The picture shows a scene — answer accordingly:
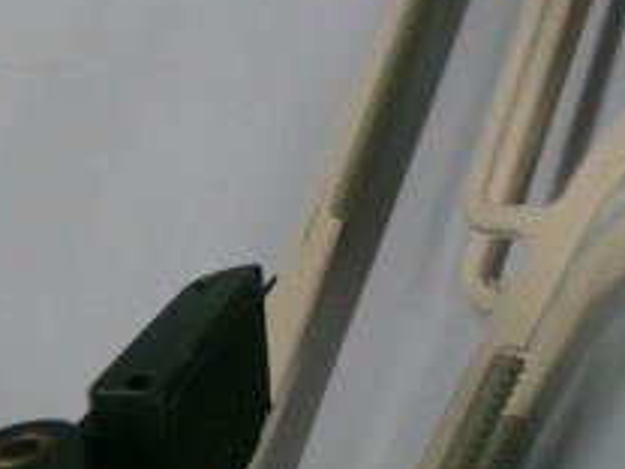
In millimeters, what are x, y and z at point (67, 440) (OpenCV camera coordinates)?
(-25, 22, 71)

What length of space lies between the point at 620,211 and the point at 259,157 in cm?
12.2

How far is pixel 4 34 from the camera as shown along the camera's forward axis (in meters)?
0.345

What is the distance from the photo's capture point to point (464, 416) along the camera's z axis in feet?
0.497

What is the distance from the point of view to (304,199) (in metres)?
0.214

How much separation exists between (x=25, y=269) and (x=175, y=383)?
221mm

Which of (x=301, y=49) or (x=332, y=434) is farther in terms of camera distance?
(x=301, y=49)

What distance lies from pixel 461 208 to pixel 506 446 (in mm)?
67

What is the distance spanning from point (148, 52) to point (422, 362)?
0.594 feet

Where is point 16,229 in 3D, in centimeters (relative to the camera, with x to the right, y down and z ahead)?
(-11.9, -0.1, 28.5)

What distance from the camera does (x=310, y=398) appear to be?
7.38 inches

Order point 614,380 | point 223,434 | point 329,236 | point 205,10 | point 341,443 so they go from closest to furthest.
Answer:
point 223,434, point 614,380, point 341,443, point 329,236, point 205,10

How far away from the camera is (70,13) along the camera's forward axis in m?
0.323

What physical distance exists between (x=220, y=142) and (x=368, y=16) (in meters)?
0.068

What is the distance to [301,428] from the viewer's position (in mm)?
186

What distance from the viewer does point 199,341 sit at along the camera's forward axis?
82 millimetres

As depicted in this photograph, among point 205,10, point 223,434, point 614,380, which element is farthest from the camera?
point 205,10

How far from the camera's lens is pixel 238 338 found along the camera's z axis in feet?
0.296

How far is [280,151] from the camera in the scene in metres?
0.227

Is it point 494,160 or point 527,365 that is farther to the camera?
point 494,160

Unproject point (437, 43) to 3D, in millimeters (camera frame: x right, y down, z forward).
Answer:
(40, -61, 210)

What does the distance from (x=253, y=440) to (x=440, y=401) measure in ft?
0.277

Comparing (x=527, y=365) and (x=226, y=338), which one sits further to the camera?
(x=527, y=365)
